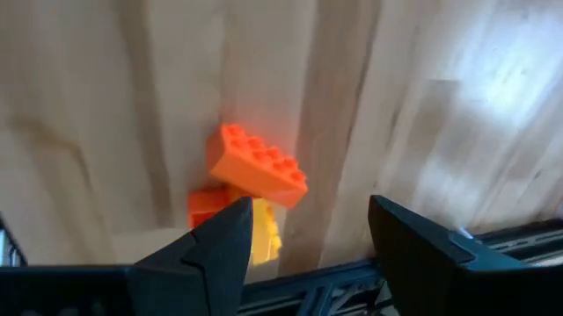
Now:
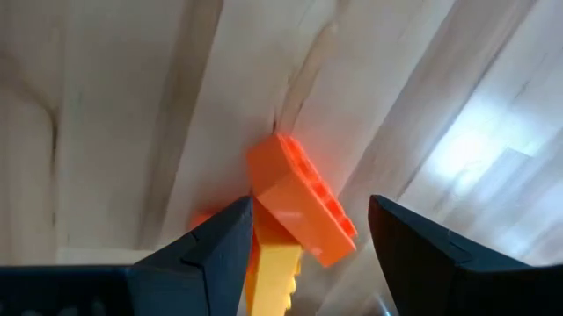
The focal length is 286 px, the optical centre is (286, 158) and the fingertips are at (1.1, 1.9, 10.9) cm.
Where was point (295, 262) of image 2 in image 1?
[265, 211]
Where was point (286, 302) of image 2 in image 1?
[273, 242]
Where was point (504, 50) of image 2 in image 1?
[378, 25]
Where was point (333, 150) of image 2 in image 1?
[274, 122]
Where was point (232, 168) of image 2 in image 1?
[203, 156]
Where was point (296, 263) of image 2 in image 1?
[267, 211]
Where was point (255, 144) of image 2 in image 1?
[209, 135]
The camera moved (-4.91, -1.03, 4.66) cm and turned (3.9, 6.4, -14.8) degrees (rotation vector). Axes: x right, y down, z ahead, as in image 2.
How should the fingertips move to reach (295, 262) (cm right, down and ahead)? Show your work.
Match in image 1: (265, 211)
Lens distortion: small
With the camera's turn undone = (265, 211) rotated by (-3.9, -6.4, 14.8) degrees = (216, 221)
Shift in x = 216 − 295 = -79 px
Pixels from centre = 216 − 286 = -70 px
Depth = (focal length × move right − pixels from centre × move ahead) / shift = (286 × (-4.91) − (-70) × 4.66) / (-79) = (-1404.26 − (-326.2)) / (-79) = -1078.06 / (-79) = 13.6 cm
Right of the camera = (x − centre x) × depth / focal length = (295 − 286) × 13.6 / 286 = 0.4 cm
Down from the camera = (y − centre y) × depth / focal length = (262 − 158) × 13.6 / 286 = 4.9 cm
From the fingertips = (right, down, depth) − fingertips = (0.4, 4.9, 13.6) − (1.1, 1.9, 10.9) = (-0.7, 3.0, 2.7) cm
Between the fingers? no
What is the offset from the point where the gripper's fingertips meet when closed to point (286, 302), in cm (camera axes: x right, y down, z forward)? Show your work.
Match in image 1: (273, 242)
Lens distortion: small
With the camera's turn undone = (273, 242) rotated by (-3.9, -6.4, 14.8) degrees = (216, 254)
Shift in x = 216 − 286 = -70 px
Pixels from centre = 216 − 286 = -70 px
Depth = (focal length × move right − pixels from centre × move ahead) / shift = (286 × (-4.91) − (-70) × 4.66) / (-70) = (-1404.26 − (-326.2)) / (-70) = -1078.06 / (-70) = 15.4 cm
Right of the camera = (x − centre x) × depth / focal length = (286 − 286) × 15.4 / 286 = 0.0 cm
Down from the camera = (y − centre y) × depth / focal length = (302 − 158) × 15.4 / 286 = 7.8 cm
From the fingertips = (right, down, depth) − fingertips = (0.0, 7.8, 15.4) − (1.1, 1.9, 10.9) = (-1.1, 5.9, 4.5) cm
Between the fingers? no
